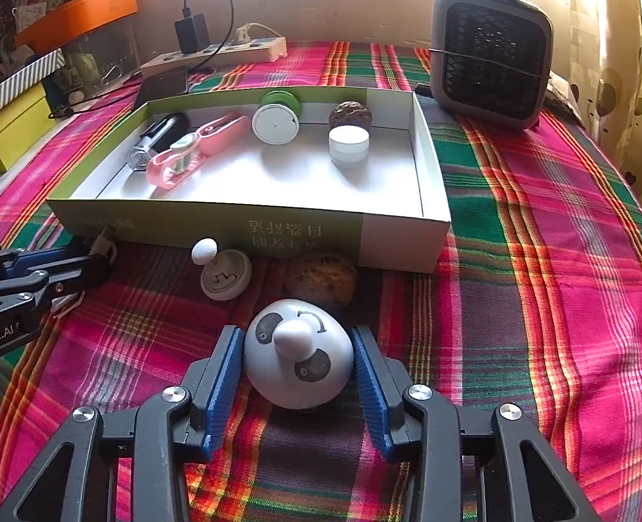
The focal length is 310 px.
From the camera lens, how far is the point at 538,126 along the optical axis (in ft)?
0.861

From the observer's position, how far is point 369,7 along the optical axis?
16.55 inches

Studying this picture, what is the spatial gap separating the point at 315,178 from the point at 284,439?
0.151 meters

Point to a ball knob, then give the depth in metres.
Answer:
[223, 275], 0.132 metres

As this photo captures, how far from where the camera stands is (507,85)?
20.9 centimetres

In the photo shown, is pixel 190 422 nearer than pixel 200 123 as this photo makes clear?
Yes

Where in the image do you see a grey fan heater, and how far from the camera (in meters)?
(490,57), 0.199 meters

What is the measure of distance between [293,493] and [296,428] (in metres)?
0.026

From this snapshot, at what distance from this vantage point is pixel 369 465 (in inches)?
3.75

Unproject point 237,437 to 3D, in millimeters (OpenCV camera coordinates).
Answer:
(-30, 67, 101)

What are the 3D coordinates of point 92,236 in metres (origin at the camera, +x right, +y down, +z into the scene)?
(-0.151, -0.016, 0.167)

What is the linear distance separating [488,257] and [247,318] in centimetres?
12.9

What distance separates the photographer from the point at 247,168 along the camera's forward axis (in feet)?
0.671

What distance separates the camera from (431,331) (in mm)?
129

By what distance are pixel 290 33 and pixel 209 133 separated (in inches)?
16.73

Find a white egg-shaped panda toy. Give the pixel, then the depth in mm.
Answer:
(300, 356), 104 mm

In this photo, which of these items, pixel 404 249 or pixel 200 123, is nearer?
pixel 404 249

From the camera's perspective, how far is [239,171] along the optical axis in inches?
7.99

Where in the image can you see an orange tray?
[81,17]

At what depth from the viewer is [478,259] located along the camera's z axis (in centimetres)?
15.2

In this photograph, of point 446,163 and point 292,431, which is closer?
point 292,431
